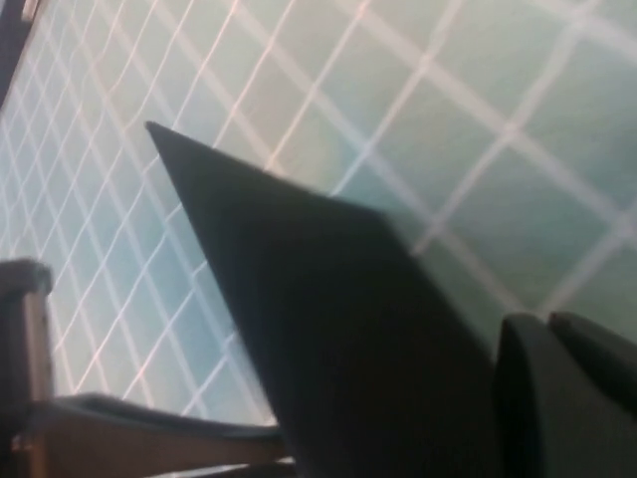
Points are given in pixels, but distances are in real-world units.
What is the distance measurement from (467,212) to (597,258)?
1.86 inches

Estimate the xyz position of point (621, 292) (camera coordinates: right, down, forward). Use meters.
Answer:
(0.085, 0.011, 0.171)

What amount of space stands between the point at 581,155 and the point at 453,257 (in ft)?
0.170

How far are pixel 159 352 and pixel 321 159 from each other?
0.535ft

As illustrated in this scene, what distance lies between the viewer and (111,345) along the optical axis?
39.2 cm

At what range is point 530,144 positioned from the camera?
197 mm

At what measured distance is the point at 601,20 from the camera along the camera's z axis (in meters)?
0.186

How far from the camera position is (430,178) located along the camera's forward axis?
224 mm

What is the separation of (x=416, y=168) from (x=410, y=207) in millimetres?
15

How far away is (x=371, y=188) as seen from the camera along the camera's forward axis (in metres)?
0.243

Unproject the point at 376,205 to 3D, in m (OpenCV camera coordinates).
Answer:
(0.024, -0.018, 0.240)

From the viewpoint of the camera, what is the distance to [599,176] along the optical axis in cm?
18.0

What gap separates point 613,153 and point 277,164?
154 millimetres

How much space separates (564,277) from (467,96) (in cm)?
7.6

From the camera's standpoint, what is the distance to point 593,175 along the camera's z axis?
0.596ft

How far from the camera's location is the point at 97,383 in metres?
0.398

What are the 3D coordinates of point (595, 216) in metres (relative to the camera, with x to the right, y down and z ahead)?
(0.082, -0.010, 0.179)

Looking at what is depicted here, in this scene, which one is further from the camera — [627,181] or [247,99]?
[247,99]

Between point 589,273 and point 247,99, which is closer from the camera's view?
point 589,273

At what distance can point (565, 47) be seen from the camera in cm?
19.4

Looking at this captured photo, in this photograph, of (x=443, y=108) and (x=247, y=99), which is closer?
(x=443, y=108)
